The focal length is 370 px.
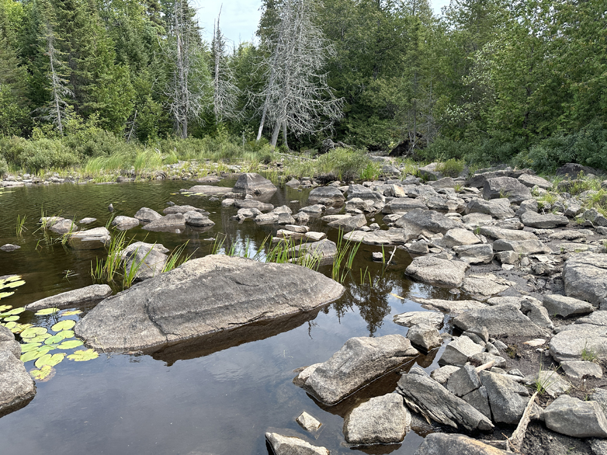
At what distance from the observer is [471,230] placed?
7375mm

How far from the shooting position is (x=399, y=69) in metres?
29.8

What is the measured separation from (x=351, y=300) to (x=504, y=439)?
255 centimetres

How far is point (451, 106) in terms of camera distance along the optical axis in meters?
20.9

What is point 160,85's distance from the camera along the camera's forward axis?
1150 inches

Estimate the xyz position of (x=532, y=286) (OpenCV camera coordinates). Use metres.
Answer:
(3.03, 0.78, 4.92)

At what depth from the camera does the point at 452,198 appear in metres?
11.0

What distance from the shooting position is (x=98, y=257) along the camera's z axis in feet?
19.6

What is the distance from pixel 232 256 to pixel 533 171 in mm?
12122

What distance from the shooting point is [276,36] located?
27094 millimetres

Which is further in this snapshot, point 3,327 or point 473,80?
point 473,80

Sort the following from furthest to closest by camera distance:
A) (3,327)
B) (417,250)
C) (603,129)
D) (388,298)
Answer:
(603,129) > (417,250) > (388,298) > (3,327)

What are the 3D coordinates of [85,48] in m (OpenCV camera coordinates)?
(-13.72, -11.32, 23.47)

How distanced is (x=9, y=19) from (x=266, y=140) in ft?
63.9

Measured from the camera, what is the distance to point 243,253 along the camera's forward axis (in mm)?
6469

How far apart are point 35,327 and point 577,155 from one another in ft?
51.1

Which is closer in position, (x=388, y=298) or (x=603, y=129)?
(x=388, y=298)

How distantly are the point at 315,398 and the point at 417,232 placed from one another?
5.44 metres

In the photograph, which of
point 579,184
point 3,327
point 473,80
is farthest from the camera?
point 473,80

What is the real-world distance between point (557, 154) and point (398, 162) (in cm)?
864

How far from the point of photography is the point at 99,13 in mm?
28812

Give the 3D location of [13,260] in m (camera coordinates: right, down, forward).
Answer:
(-4.52, 0.52, 5.80)

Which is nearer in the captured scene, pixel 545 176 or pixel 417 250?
pixel 417 250
